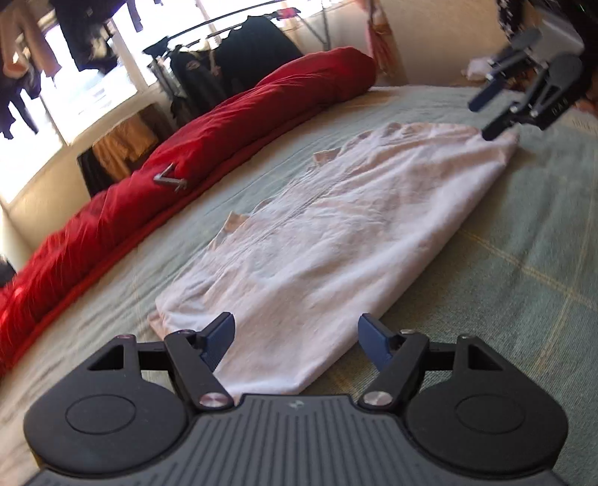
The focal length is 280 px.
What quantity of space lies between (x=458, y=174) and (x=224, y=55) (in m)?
2.175

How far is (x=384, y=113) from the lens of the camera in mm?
544

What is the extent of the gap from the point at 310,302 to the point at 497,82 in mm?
316

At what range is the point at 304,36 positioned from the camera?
6.867 feet

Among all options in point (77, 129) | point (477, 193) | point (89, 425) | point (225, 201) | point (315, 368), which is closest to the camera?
point (89, 425)

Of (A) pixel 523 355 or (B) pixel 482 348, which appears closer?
(B) pixel 482 348

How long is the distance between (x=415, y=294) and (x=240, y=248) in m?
0.215

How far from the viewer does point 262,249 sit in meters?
0.312

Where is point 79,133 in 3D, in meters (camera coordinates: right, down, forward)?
(-1.749, -0.957, 1.589)

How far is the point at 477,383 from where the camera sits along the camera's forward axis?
57 mm

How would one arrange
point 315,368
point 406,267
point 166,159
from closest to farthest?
point 315,368 → point 406,267 → point 166,159

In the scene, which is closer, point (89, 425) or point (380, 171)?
point (89, 425)

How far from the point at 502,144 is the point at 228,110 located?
0.668 metres

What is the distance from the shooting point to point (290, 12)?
6.016 feet

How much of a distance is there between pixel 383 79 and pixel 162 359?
235.5cm

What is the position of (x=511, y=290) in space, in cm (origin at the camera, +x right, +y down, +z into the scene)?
(15.3, 2.7, 15.3)

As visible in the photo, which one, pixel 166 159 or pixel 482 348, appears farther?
pixel 166 159

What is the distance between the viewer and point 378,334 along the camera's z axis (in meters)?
0.111

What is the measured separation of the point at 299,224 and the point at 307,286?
10.3 cm

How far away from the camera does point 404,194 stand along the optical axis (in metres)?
0.276

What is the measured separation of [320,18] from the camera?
175.6 cm

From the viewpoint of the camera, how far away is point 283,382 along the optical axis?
0.179 meters

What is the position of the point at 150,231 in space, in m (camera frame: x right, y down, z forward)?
(-0.335, -0.047, 0.583)
